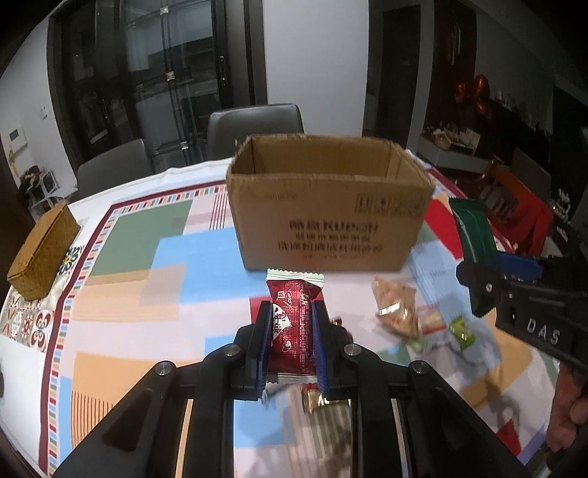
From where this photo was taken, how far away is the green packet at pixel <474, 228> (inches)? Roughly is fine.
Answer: 5in
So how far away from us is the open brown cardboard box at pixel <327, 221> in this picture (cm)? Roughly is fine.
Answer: 25cm
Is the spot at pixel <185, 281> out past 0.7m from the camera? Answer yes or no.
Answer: no
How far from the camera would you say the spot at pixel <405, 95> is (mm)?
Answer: 2084mm
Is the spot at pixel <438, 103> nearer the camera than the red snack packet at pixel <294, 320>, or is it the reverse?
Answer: the red snack packet at pixel <294, 320>
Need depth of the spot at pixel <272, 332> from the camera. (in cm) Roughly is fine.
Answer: 10cm
